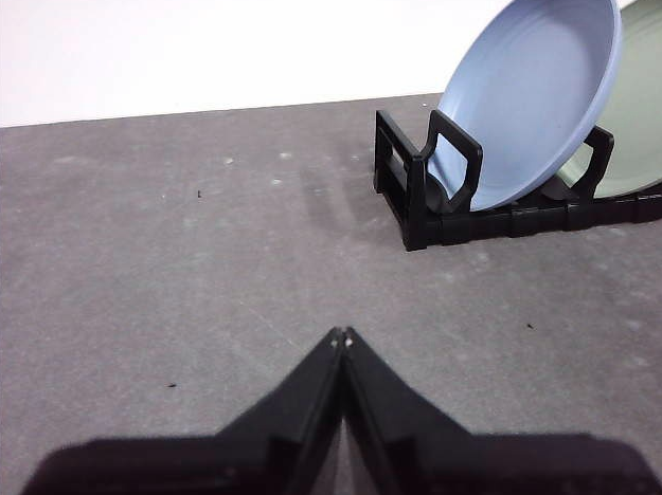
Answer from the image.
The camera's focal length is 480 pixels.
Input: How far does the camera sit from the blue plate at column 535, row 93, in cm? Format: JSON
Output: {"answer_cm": 38.9}
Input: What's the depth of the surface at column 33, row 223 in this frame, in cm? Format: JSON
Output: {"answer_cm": 43.2}
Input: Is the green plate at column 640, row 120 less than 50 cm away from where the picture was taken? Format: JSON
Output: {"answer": true}
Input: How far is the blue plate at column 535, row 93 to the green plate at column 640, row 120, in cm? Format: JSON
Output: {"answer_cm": 9.9}
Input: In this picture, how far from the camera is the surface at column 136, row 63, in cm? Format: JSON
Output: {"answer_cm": 65.5}
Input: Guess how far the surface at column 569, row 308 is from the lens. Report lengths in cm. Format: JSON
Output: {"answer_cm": 31.2}
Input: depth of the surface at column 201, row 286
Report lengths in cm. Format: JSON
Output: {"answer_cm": 34.7}
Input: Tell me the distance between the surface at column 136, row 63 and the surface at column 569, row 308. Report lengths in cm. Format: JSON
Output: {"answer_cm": 61.1}
